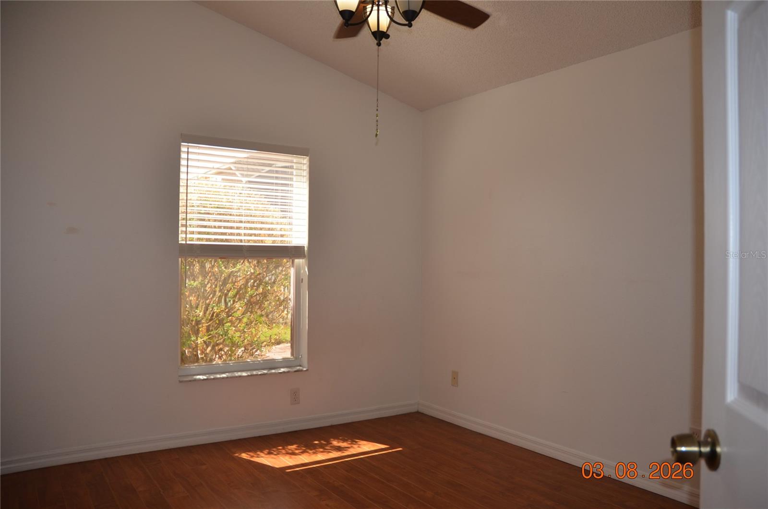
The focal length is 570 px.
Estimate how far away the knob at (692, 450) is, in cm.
94.3
